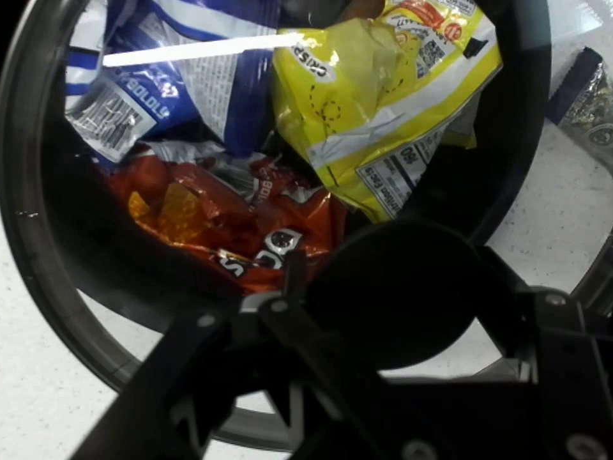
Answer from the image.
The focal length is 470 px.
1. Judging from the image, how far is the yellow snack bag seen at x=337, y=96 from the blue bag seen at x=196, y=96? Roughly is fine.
About 6 cm
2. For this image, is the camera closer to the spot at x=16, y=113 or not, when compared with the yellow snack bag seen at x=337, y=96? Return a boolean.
True
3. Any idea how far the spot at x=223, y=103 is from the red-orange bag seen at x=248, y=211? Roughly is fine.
About 7 cm
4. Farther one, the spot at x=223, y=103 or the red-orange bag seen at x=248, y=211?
The red-orange bag seen at x=248, y=211
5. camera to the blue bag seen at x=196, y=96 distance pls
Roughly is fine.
About 19 cm
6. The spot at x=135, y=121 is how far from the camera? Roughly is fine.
About 23 cm
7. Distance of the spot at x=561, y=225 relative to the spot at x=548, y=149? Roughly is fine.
About 6 cm
